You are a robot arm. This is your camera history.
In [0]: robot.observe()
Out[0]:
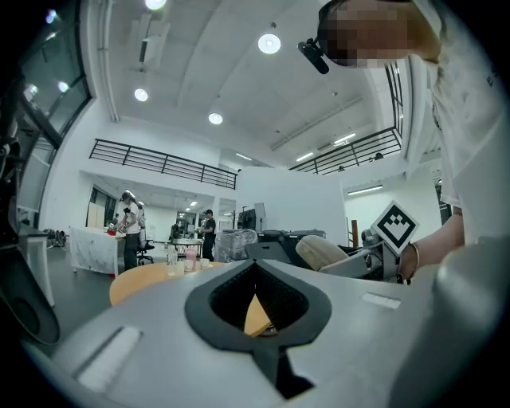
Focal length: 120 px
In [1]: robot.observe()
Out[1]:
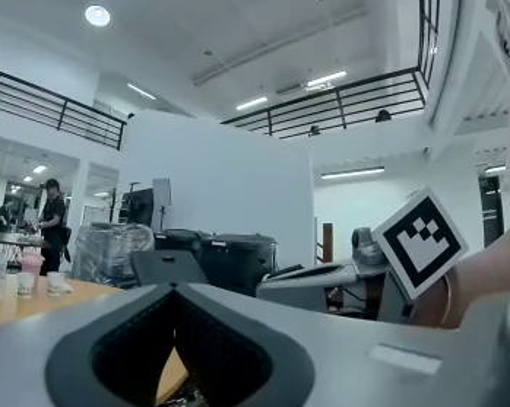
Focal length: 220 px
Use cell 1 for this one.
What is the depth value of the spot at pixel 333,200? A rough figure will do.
4.9m.
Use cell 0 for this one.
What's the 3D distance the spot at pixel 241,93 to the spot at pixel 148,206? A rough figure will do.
7.8m.
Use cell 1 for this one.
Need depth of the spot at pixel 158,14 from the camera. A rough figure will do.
3.8m.
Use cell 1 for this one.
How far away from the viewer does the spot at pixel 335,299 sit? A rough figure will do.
0.2m.
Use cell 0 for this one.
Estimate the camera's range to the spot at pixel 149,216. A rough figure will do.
5.9m.
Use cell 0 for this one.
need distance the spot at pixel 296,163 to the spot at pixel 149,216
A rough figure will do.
10.0m.
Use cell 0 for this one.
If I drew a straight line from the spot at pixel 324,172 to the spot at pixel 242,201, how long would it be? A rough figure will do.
4.4m.
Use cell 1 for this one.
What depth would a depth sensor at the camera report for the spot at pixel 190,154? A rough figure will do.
3.2m.
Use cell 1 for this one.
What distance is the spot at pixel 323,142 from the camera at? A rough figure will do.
4.5m.
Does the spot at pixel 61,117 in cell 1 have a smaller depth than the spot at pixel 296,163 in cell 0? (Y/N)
Y.
